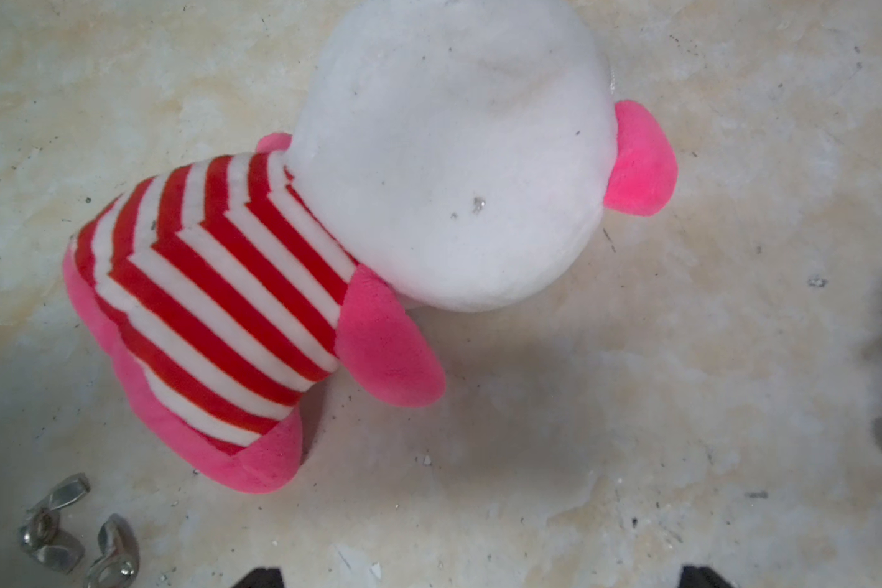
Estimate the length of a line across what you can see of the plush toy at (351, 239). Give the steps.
Physical size ≈ 17.1 cm
Edge pixels: (135, 411), (596, 45)
Apparent size = √((596 - 135)² + (411 - 45)²) = 589 px
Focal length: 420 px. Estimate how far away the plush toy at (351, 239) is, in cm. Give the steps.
Distance from the camera = focal length × physical size / apparent size = 420 × 17.1 / 589 = 12.2 cm
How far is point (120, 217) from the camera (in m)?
0.119
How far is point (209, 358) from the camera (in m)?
0.119
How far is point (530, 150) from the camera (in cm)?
11.4
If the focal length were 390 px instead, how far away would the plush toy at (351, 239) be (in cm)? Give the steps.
Distance from the camera = focal length × physical size / apparent size = 390 × 17.1 / 589 = 11.3 cm
